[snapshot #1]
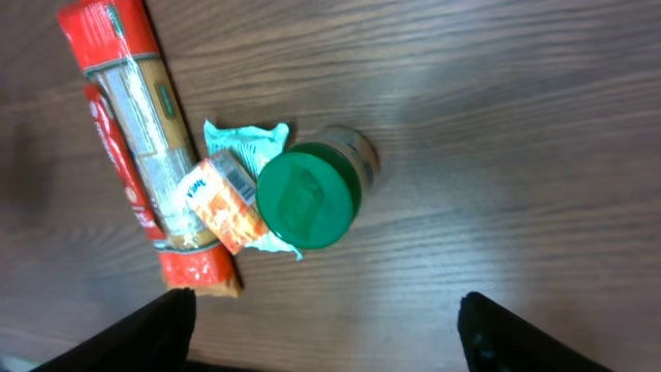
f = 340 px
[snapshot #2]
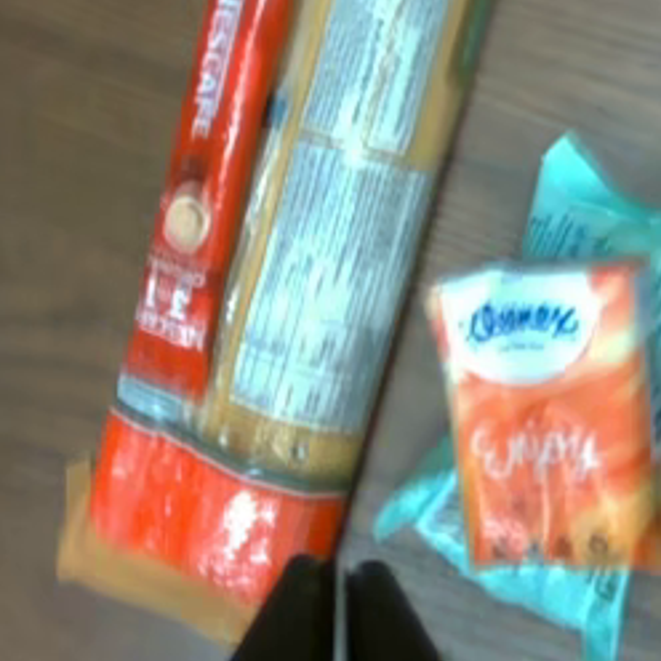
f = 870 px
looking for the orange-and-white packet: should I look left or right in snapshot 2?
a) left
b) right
b)
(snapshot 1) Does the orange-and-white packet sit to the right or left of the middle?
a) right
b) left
b)
